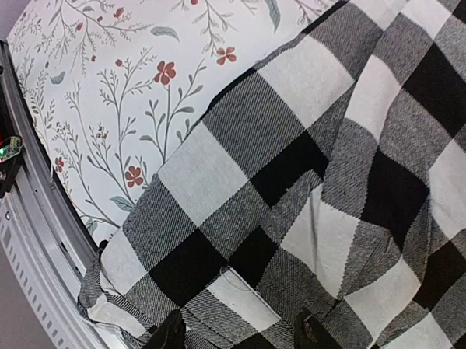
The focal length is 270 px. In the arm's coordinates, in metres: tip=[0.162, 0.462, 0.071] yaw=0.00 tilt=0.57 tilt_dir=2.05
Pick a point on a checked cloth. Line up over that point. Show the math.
Checked cloth: at (321, 192)
Going straight down, the gripper lands at: (260, 288)
Gap right in the picture ≈ 0.032 m
Gap up in the picture ≈ 0.049 m
Picture right, in the arm's axes = (cos(yaw), sin(yaw)) = (cos(0.00), sin(0.00)) = (1.000, 0.000)
Picture up, in the arm's axes = (-sin(yaw), cos(yaw)) = (0.000, 1.000)
Move = gap right × picture right + gap up × picture up = 0.032 × (1.000, 0.000) + 0.049 × (0.000, 1.000) = (0.032, 0.049) m
Target = tip + move = (0.162, 0.462) + (0.032, 0.049) = (0.194, 0.511) m
Length of the move = √(0.032² + 0.049²) = 0.059 m
Lined up before moving (within 0.02 m)? 0.059 ≥ 0.02, so no
